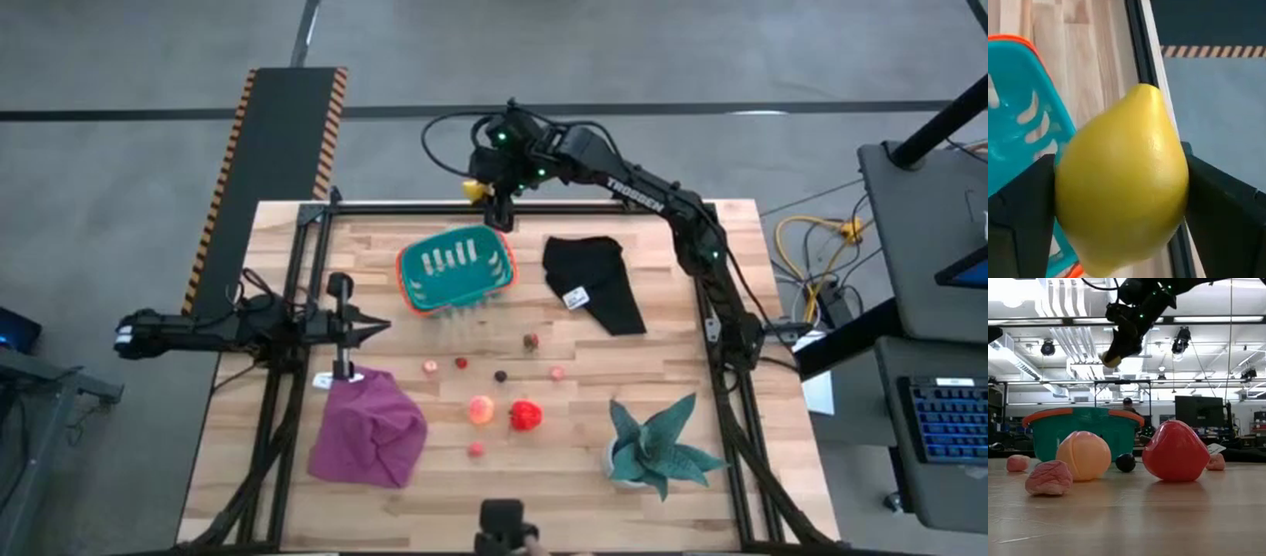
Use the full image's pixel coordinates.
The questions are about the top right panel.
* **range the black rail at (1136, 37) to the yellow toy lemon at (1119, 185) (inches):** 14.5
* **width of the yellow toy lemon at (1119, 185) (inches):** 1.7
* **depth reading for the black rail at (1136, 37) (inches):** 16.6
